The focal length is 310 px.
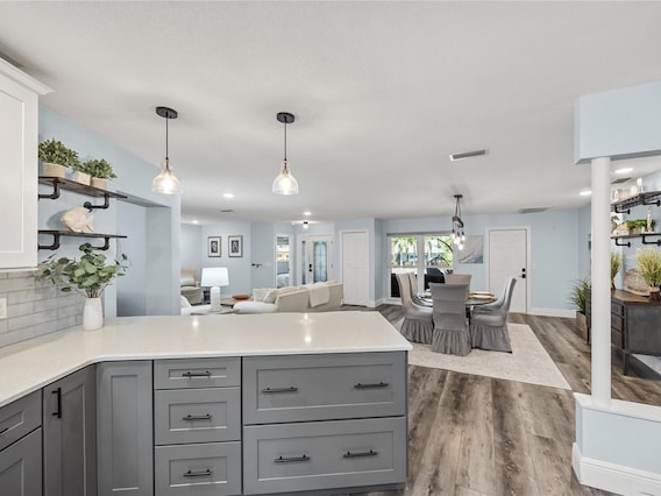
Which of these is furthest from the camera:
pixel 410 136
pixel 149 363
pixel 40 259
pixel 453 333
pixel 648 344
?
pixel 453 333

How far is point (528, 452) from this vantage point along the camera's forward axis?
2126 millimetres

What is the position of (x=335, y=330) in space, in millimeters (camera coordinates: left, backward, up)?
(-42, -2075, -547)

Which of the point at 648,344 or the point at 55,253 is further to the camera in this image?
the point at 648,344

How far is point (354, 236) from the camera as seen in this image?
8.43 m

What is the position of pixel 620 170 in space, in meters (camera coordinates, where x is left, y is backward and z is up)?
(-3.27, -3.33, 0.87)

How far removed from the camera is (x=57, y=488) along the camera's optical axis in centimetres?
142

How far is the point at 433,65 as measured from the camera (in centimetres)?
156

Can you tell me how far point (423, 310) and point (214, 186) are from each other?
11.7 ft

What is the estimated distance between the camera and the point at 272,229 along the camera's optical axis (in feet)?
30.4

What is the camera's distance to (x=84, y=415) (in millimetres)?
1553

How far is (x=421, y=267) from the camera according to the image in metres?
8.13

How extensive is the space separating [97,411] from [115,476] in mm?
350

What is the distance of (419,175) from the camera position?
3713mm

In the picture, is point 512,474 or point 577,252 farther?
point 577,252

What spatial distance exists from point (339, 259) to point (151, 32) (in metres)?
7.44

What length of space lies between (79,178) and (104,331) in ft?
3.19

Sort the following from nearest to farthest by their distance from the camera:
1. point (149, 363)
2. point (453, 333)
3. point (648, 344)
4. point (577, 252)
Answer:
1. point (149, 363)
2. point (648, 344)
3. point (453, 333)
4. point (577, 252)

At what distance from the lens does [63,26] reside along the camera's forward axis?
1385mm

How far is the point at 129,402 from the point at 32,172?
4.08 ft

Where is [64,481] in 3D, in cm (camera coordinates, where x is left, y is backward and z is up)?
(117, -145, -104)

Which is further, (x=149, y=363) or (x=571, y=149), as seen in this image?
(x=571, y=149)

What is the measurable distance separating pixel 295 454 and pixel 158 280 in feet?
8.77
